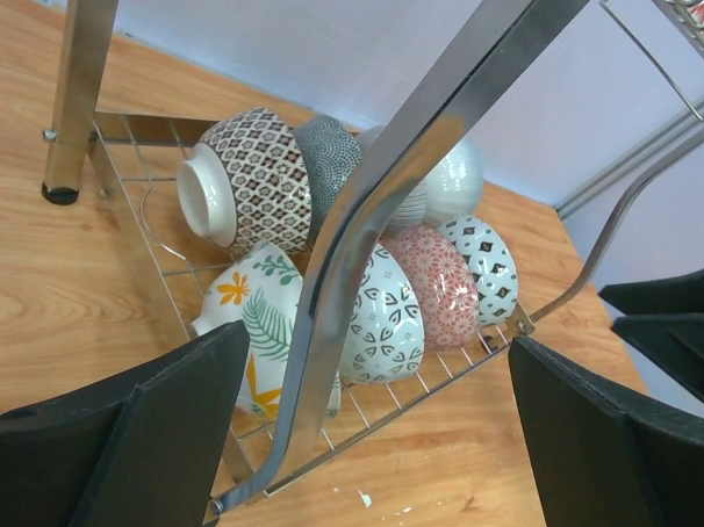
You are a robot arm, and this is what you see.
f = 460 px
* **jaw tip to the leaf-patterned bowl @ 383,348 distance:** 15 cm
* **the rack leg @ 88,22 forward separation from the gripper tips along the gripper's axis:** 18 cm
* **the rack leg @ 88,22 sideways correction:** 16 cm to the left
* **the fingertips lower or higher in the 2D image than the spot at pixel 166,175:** lower
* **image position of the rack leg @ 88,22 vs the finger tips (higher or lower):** higher
